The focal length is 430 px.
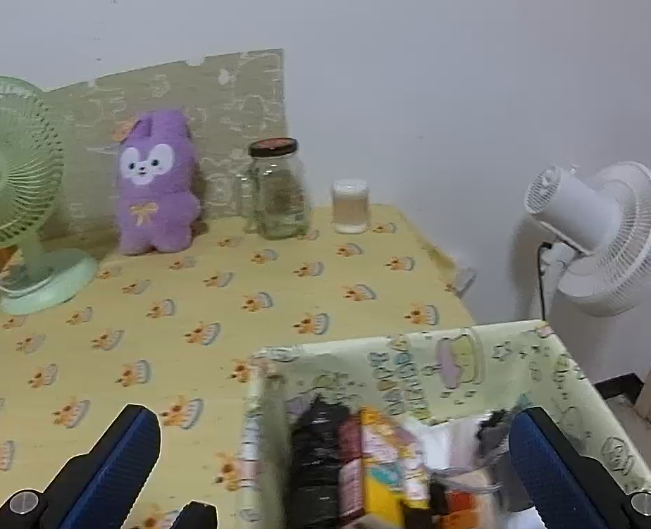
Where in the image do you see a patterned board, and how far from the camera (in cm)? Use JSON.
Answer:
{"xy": [224, 102], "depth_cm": 65.4}

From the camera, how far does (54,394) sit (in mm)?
360

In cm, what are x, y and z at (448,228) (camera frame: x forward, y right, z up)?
(80.3, 23.3, 7.0)

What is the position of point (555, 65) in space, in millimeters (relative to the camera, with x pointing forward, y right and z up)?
(672, 427, 380)

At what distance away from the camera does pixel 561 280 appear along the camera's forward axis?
0.693 metres

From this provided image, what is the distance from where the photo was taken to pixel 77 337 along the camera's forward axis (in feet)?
1.476

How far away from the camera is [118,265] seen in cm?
61.3

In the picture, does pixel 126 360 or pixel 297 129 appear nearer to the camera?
pixel 126 360

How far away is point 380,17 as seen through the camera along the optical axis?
0.616 meters

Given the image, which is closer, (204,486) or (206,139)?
(204,486)

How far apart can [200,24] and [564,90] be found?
2.167 ft

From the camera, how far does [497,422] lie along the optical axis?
21.3 centimetres

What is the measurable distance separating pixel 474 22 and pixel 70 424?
0.800 meters

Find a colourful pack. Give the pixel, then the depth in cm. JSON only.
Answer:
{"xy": [389, 472], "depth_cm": 19.4}

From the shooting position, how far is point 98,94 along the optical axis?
0.610 meters

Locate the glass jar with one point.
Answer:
(277, 189)

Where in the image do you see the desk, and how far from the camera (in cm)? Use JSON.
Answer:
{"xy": [211, 369], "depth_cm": 39.3}

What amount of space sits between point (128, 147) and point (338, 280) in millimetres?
387

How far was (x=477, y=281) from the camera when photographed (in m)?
0.867

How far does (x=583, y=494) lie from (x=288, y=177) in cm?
57.8

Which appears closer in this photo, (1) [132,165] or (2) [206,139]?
(1) [132,165]
